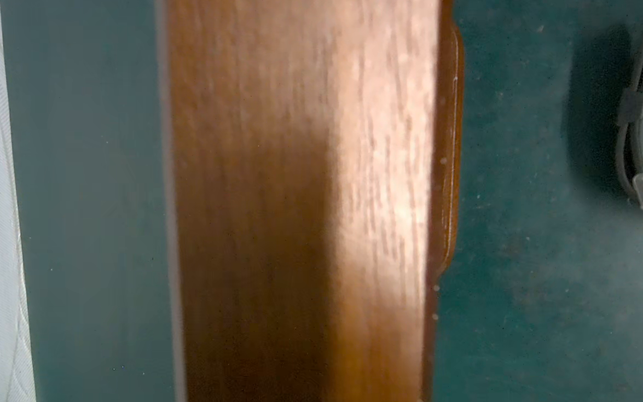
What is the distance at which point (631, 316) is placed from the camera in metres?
0.164

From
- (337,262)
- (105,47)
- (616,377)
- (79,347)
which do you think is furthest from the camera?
(79,347)

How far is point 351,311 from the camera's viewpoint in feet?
0.198

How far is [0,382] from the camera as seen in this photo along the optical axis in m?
0.334

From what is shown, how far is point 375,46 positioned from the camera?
58mm

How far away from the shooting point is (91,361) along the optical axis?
0.316 meters

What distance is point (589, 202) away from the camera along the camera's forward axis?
17.0 centimetres

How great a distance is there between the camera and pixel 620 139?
0.497 ft

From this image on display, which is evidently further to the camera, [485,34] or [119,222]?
[119,222]

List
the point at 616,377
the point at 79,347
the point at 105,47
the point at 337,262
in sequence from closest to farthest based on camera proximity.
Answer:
the point at 337,262 < the point at 616,377 < the point at 105,47 < the point at 79,347

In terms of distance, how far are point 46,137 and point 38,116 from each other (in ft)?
0.062

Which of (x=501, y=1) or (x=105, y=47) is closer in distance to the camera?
(x=501, y=1)

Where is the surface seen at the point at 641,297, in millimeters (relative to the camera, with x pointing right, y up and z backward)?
(138, -40, -163)

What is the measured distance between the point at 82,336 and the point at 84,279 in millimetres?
52

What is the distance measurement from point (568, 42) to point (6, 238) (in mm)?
468

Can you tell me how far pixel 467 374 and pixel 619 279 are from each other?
0.080 m

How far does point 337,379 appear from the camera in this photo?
0.061 meters

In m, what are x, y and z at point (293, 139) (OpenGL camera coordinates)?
(-0.005, 0.009, -0.058)

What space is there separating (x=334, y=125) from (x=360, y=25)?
14mm

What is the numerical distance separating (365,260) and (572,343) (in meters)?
0.167

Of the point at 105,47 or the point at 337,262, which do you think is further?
the point at 105,47

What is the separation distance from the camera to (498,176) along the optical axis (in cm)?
18.3

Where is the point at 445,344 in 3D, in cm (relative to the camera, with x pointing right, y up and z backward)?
(6.6, -7.3, -19.5)
